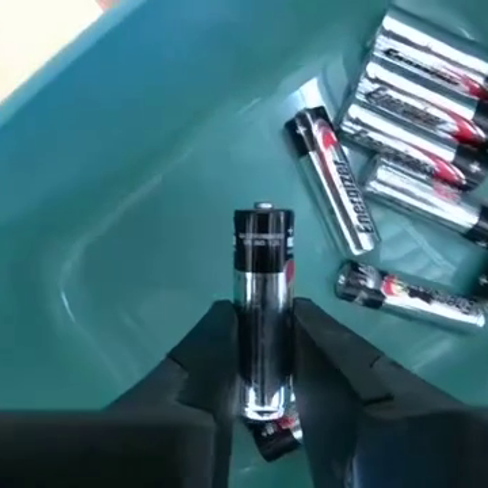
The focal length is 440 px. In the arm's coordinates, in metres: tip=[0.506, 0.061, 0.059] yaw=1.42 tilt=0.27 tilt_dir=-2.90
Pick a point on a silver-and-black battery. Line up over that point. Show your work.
Silver-and-black battery: pixel (260, 222)
Where the gripper would land: (254, 322)
Offset right in the image ≈ 0.001 m
Offset up in the image ≈ 0.025 m
Image right, in the arm's axes = (cos(yaw), sin(yaw)) = (cos(1.42), sin(1.42)) = (0.150, 0.989)
Image up, in the arm's axes = (-sin(yaw), cos(yaw)) = (-0.989, 0.150)
Move = offset right · image right + offset up · image up = 0.001 · (0.150, 0.989) + 0.025 · (-0.989, 0.150) = (-0.025, 0.005) m
Target = tip + move = (0.506, 0.061) + (-0.025, 0.005) = (0.481, 0.066) m
Distance to move = √((-0.025)² + 0.005²) = 0.025 m
Lined up to begin with (within 0.02 m)? 0.025 ≥ 0.02, so no
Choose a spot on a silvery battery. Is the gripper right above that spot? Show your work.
Silvery battery: pixel (423, 48)
Where the gripper would land: (254, 322)
Offset right in the image ≈ 0.052 m
Offset up in the image ≈ 0.079 m
Image right, in the arm's axes = (cos(yaw), sin(yaw)) = (cos(1.42), sin(1.42)) = (0.150, 0.989)
Image up, in the arm's axes = (-sin(yaw), cos(yaw)) = (-0.989, 0.150)
Move = offset right · image right + offset up · image up = 0.052 · (0.150, 0.989) + 0.079 · (-0.989, 0.150) = (-0.070, 0.063) m
Target = tip + move = (0.506, 0.061) + (-0.070, 0.063) = (0.436, 0.124) m
Distance to move = √((-0.070)² + 0.063²) = 0.094 m
Lined up (within 0.02 m)? 0.094 ≥ 0.02, so no
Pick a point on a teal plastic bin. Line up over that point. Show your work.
Teal plastic bin: pixel (41, 269)
Where the gripper would land: (254, 322)
Offset right in the image ≈ -0.075 m
Offset up in the image ≈ 0.006 m
Image right, in the arm's axes = (cos(yaw), sin(yaw)) = (cos(1.42), sin(1.42)) = (0.150, 0.989)
Image up, in the arm's axes = (-sin(yaw), cos(yaw)) = (-0.989, 0.150)
Move = offset right · image right + offset up · image up = -0.075 · (0.150, 0.989) + 0.006 · (-0.989, 0.150) = (-0.017, -0.073) m
Target = tip + move = (0.506, 0.061) + (-0.017, -0.073) = (0.489, -0.012) m
Distance to move = √((-0.017)² + (-0.073)²) = 0.075 m
Lined up to begin with (within 0.02 m)? 0.075 ≥ 0.02, so no
